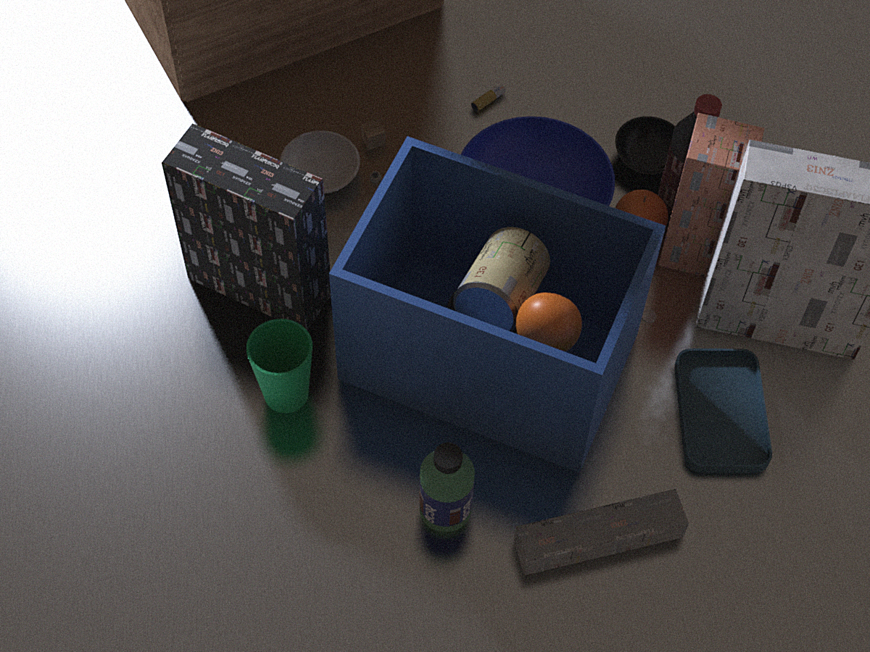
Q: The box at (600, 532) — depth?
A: Roughly 152 centimetres from the viewpoint.
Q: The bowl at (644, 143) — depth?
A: Roughly 185 centimetres from the viewpoint.
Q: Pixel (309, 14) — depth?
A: Roughly 186 centimetres from the viewpoint.
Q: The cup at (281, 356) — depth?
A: Roughly 163 centimetres from the viewpoint.
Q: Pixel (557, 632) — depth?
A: Roughly 150 centimetres from the viewpoint.
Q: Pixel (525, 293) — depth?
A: Roughly 151 centimetres from the viewpoint.
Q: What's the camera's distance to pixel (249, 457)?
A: Estimated at 161 centimetres.
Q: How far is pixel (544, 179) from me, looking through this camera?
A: Approximately 182 centimetres.
